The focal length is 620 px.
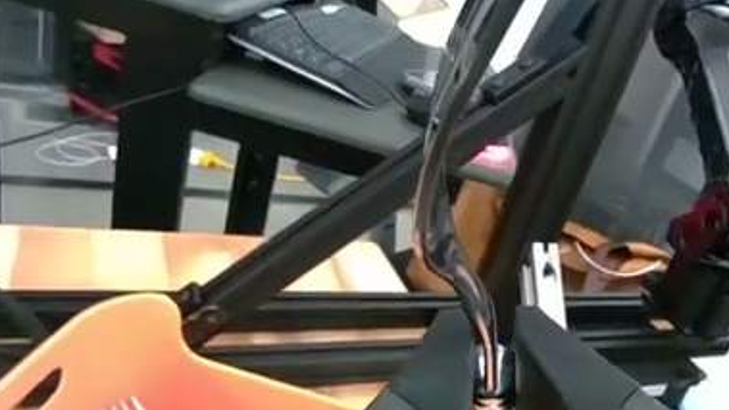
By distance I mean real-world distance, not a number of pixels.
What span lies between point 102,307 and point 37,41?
2.677 metres

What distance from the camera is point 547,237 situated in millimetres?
388

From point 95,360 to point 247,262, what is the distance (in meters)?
0.087

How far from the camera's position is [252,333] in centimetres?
40.0

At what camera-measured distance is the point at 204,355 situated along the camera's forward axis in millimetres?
359

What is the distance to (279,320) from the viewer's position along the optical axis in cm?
41.6

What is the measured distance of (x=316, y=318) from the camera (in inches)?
16.85

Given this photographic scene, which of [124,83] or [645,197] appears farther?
[645,197]

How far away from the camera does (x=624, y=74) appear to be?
337 millimetres

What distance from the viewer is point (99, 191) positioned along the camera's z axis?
2175mm

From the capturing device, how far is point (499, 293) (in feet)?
1.316

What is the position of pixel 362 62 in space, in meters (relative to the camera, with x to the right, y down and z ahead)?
(0.000, -0.172, 0.766)

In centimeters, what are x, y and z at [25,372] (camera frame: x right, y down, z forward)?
(-12.9, 6.4, 24.9)

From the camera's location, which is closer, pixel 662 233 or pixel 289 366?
pixel 289 366

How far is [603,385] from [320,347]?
1.074 feet

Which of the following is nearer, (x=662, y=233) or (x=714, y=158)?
(x=714, y=158)

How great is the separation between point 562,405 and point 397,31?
0.988m

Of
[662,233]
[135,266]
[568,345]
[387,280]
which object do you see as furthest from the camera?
[662,233]

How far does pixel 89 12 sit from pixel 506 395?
2.122 ft

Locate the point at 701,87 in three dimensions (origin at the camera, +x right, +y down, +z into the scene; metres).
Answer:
(0.319, -0.111, 0.562)

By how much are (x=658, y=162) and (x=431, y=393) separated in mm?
965

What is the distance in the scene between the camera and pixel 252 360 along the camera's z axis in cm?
36.6

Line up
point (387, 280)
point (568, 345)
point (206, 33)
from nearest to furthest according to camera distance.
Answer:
point (568, 345), point (387, 280), point (206, 33)
